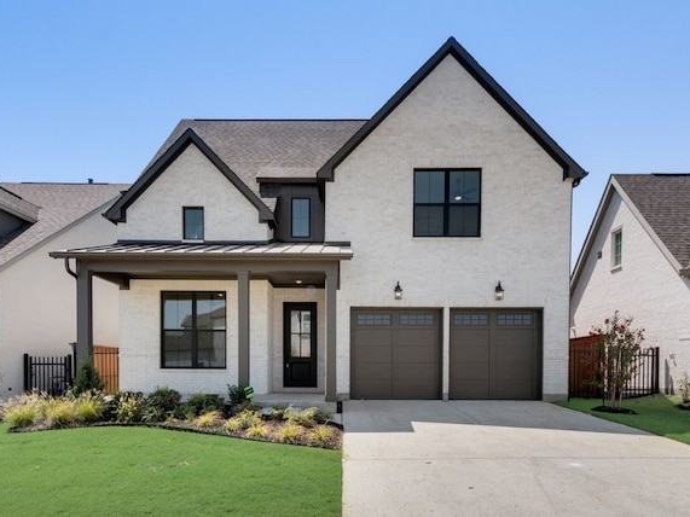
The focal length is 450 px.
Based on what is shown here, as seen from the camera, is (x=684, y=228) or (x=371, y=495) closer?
(x=371, y=495)

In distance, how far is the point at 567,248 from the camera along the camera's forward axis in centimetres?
1201

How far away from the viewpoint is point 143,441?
25.1ft

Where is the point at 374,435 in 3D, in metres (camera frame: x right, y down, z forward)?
(0.54, 3.27, 8.37)

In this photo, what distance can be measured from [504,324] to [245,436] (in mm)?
7545

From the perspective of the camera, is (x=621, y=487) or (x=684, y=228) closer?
(x=621, y=487)

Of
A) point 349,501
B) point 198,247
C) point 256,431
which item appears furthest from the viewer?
point 198,247

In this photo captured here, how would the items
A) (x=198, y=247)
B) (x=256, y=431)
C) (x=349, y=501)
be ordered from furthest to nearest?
(x=198, y=247)
(x=256, y=431)
(x=349, y=501)

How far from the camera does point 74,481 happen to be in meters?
5.86

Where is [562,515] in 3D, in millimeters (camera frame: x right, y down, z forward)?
(2431, 2869, 4995)

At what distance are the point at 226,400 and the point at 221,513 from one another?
728cm

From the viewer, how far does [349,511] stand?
16.6 feet

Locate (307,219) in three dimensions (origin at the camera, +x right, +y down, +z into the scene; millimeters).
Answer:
(-1104, -1164, 13498)

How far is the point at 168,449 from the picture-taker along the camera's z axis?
23.4 feet

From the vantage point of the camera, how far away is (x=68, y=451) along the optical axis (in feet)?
23.7

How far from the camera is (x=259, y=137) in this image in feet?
54.8

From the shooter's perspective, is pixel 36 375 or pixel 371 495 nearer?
pixel 371 495

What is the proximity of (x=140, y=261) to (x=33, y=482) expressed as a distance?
20.0 feet

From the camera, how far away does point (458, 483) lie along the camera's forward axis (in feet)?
19.4

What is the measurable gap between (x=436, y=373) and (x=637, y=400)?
5.67 meters

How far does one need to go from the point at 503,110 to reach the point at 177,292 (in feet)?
33.9

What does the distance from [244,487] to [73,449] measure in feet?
11.5

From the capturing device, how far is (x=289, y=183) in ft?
44.4
